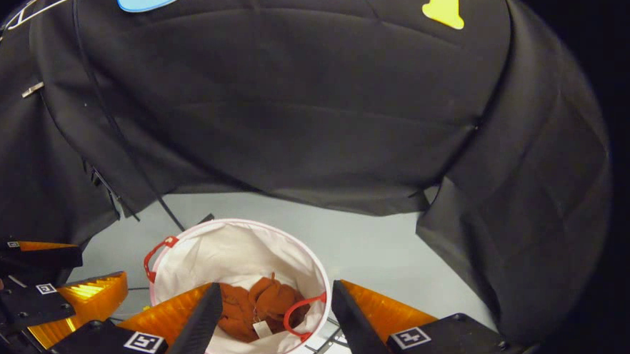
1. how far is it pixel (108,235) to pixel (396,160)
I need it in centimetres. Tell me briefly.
Measured point to point, pixel (108,235) and pixel (396,160) are 156.3 centimetres apart.
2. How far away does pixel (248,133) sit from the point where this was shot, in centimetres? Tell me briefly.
The distance from the camera to pixel (248,133) is 80.5 centimetres.
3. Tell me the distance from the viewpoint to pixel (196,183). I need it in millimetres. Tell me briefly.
From the viewpoint of this photo, pixel (196,183) is 1051 millimetres away.
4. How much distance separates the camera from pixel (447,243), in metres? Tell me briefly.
The camera is separated from pixel (447,243) by 1.122 metres.
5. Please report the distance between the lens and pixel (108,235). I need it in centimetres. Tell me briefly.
The range from the camera to pixel (108,235) is 83.3 centimetres.
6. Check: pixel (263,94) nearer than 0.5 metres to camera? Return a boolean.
false
